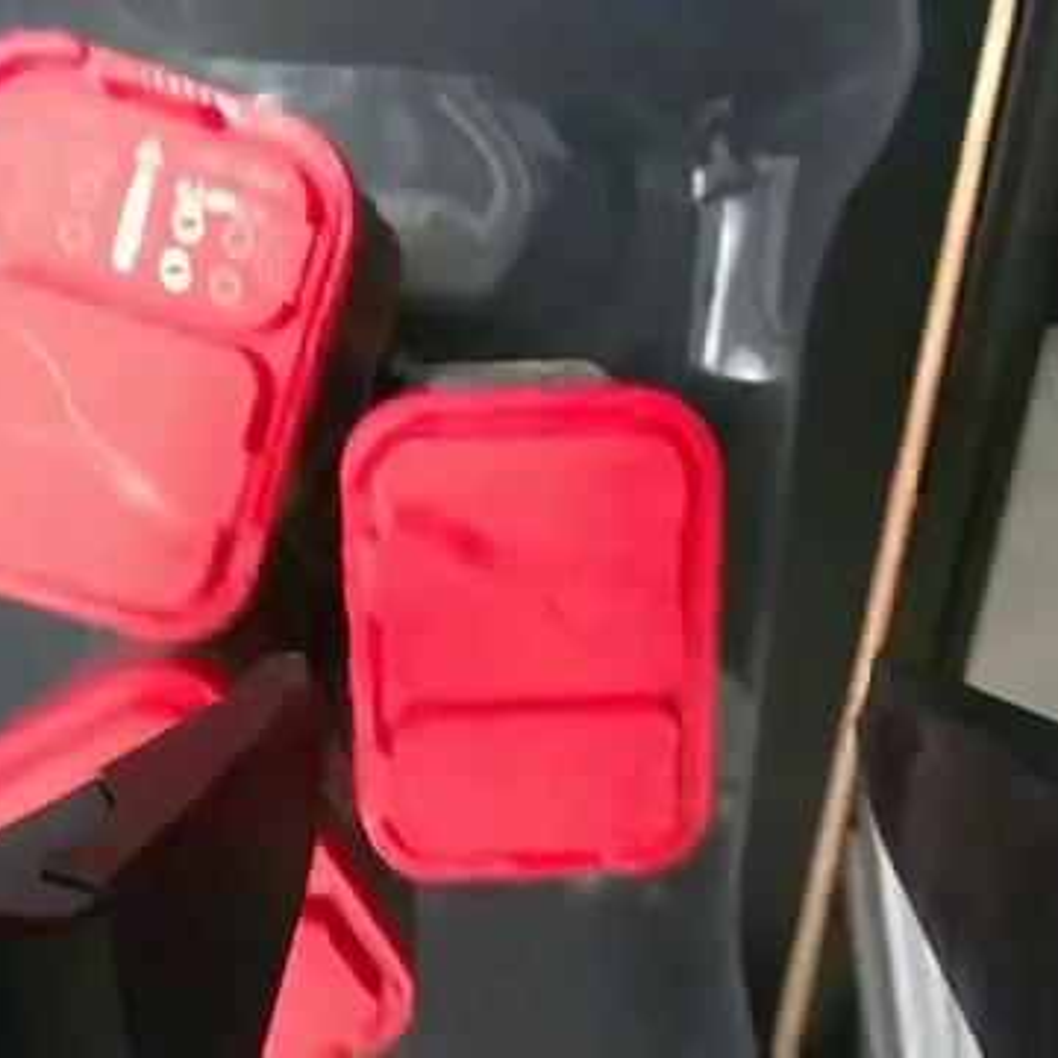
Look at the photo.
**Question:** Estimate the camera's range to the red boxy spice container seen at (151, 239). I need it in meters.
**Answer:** I'd estimate 0.116 meters.

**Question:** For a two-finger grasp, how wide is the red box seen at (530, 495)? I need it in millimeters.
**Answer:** Something like 47 millimeters.

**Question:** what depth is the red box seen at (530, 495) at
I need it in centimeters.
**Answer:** Its depth is about 12.0 centimeters.

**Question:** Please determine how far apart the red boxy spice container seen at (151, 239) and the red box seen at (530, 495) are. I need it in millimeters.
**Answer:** Estimated: 56 millimeters.

